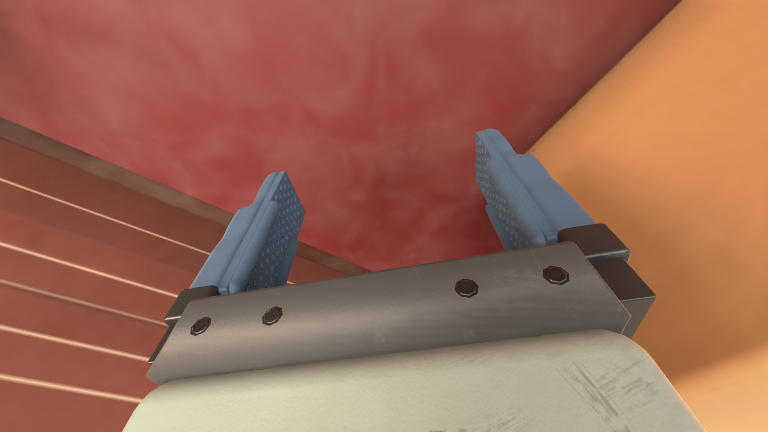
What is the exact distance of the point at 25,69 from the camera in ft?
0.644

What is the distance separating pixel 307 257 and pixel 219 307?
0.251 meters

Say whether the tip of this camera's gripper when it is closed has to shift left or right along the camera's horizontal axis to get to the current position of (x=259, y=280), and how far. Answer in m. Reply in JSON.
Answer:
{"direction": "left", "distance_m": 0.046}

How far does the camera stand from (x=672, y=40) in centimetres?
17.2

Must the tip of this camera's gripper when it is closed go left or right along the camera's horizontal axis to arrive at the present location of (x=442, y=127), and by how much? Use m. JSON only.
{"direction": "right", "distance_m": 0.046}

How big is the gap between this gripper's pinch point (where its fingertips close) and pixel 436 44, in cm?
10.6

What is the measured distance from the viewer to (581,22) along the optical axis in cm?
18.5

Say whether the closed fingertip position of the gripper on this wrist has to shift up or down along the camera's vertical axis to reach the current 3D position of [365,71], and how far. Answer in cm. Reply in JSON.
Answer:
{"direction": "up", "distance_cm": 7.8}

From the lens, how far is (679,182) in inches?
5.44

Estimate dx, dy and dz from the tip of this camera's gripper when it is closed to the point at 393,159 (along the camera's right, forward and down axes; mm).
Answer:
(9, 90, -26)

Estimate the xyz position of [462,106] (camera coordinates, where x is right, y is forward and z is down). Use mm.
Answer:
(58, 217, -81)

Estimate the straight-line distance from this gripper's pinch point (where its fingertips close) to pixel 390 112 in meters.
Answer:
0.087

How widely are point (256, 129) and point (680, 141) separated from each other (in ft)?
0.854

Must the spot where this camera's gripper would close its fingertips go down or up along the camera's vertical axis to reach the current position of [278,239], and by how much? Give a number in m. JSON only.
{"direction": "down", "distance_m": 0.032}

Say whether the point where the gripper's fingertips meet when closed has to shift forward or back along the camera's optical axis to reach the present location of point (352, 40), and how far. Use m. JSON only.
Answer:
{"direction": "forward", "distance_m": 0.037}

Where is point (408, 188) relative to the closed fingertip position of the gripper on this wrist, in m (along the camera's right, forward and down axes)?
(0.023, 0.108, -0.003)

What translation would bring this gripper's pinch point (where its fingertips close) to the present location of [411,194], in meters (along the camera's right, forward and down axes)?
(0.026, 0.112, 0.002)

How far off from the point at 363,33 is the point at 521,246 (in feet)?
0.542

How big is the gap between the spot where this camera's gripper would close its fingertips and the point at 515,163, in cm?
6.6

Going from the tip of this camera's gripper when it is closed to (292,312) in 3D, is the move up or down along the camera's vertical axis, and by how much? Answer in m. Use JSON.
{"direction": "down", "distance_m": 0.043}
